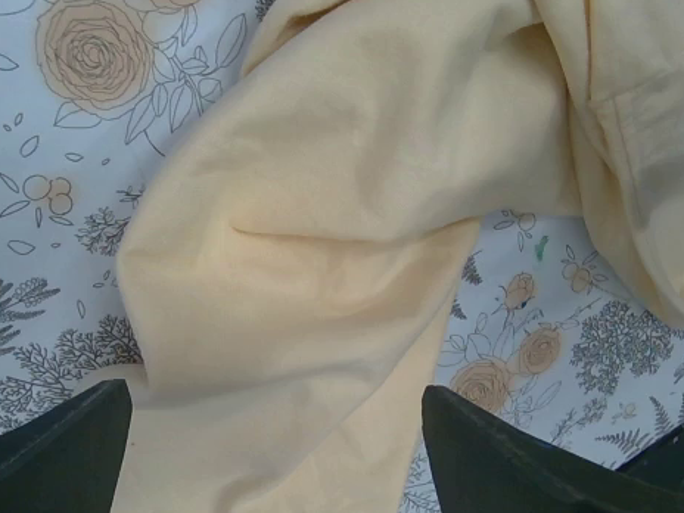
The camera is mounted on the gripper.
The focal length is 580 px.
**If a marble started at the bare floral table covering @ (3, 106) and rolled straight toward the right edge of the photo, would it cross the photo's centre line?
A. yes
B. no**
A

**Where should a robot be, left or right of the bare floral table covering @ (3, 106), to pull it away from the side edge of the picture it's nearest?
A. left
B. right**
B

